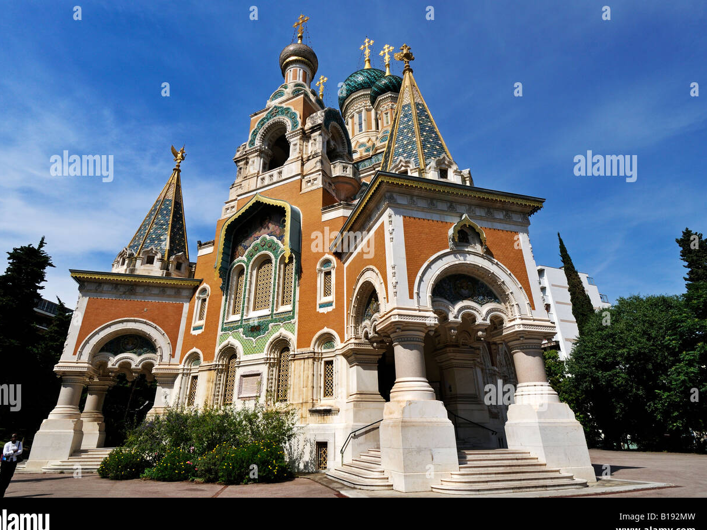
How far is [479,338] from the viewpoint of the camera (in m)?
12.0

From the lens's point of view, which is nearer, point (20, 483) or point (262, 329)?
point (20, 483)

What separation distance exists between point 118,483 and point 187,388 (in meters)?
6.06

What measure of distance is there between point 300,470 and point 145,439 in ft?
17.3

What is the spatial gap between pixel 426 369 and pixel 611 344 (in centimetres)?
1388

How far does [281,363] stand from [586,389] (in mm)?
19424

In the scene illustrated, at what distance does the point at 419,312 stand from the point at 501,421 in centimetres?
915

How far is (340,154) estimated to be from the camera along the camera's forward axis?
2253 cm

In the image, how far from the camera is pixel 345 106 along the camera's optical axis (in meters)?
35.3

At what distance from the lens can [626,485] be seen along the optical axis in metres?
8.63

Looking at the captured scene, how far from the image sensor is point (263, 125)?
21476 mm

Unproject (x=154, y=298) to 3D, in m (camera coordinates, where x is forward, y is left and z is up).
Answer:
(18.27, 9.58, -1.59)

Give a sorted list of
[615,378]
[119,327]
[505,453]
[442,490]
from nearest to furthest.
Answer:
[442,490] < [505,453] < [119,327] < [615,378]

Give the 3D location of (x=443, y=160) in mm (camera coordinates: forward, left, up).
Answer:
(13215, -3042, 3544)

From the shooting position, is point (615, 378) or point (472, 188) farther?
point (615, 378)

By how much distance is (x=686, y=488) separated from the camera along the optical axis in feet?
27.3

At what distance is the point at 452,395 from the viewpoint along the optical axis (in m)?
13.7

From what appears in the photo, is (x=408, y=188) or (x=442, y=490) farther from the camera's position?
(x=408, y=188)

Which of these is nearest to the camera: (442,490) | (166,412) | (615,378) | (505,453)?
(442,490)

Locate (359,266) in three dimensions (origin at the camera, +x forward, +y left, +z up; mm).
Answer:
(12989, -210, -45)

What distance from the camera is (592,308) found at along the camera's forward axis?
99.5 feet

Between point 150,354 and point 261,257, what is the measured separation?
6754 millimetres

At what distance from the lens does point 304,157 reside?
1906 cm
